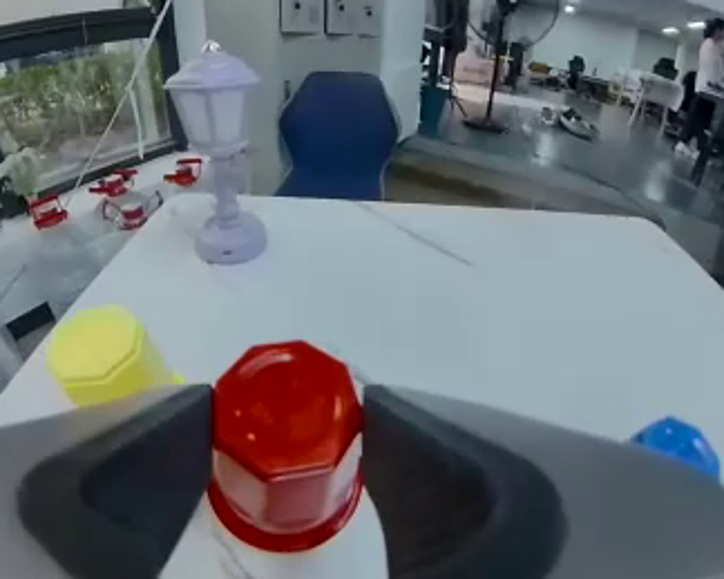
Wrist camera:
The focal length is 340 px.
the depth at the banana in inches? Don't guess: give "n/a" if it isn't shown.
n/a
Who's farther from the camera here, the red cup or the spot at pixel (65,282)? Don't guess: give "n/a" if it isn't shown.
The spot at pixel (65,282).
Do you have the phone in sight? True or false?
False.
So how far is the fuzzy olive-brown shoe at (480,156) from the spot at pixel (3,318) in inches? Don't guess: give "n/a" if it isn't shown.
n/a
